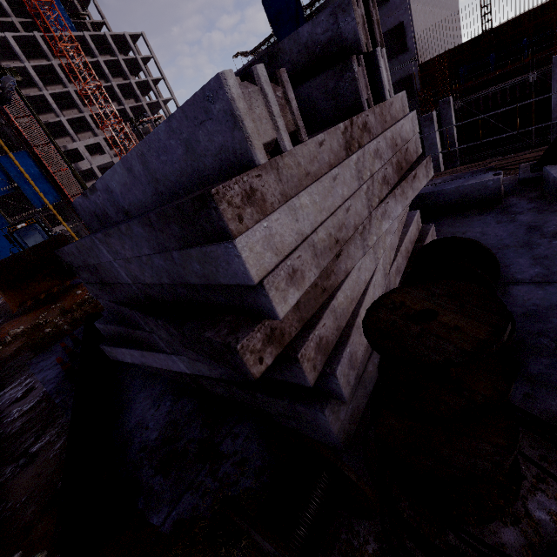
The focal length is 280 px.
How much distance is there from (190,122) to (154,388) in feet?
13.1

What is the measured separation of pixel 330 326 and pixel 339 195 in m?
1.14

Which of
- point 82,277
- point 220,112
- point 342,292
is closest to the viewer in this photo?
point 220,112

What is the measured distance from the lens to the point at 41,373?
6738mm

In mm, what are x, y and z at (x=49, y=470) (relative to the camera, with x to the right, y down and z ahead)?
(-3003, 2513, 3646)

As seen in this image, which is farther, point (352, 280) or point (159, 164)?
point (352, 280)

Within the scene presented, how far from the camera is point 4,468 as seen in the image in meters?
4.08

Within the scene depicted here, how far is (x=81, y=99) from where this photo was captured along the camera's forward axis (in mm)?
52312

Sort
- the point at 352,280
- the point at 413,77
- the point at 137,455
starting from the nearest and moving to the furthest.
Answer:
the point at 352,280 < the point at 137,455 < the point at 413,77

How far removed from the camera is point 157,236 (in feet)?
6.83

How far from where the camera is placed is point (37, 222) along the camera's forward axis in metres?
16.9

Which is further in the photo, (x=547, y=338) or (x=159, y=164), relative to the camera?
(x=547, y=338)

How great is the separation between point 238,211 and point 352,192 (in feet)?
4.60

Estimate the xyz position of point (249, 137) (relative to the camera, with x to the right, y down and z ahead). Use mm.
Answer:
(-171, -825, 1635)

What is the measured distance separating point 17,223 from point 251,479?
2136 centimetres

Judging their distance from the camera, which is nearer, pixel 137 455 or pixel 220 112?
pixel 220 112

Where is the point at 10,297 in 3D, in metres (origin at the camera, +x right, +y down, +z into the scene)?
(-13.02, 0.91, 13.55)

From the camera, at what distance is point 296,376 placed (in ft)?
6.74

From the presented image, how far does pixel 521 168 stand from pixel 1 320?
23.9m

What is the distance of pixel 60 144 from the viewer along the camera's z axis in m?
49.9

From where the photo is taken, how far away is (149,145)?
2232 millimetres

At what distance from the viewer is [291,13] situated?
86.1 ft

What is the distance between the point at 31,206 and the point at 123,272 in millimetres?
56071
